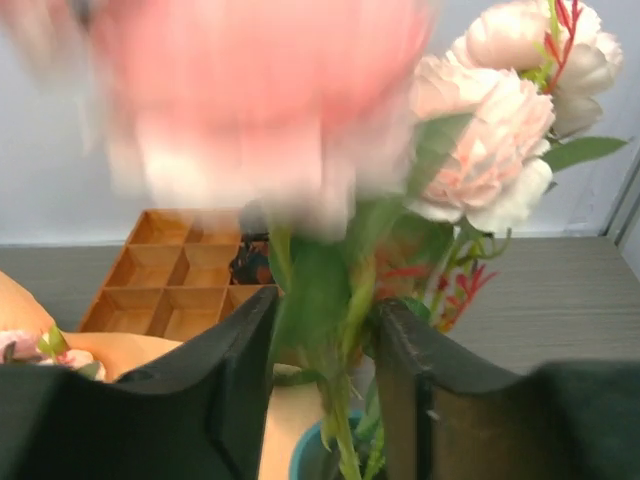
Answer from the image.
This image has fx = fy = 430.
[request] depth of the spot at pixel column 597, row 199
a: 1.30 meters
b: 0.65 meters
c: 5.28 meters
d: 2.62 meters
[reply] b: 0.65 meters
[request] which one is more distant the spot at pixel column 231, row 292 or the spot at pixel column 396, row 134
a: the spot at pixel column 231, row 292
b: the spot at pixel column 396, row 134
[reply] a: the spot at pixel column 231, row 292
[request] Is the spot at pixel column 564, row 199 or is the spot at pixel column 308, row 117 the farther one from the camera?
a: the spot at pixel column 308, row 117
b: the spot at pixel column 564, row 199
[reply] b: the spot at pixel column 564, row 199
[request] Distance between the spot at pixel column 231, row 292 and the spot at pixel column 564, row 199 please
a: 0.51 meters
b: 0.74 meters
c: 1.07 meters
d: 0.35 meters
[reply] a: 0.51 meters
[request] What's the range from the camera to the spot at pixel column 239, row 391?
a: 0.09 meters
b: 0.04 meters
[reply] a: 0.09 meters
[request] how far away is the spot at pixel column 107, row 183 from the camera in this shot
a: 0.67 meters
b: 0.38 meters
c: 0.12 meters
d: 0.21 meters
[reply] a: 0.67 meters
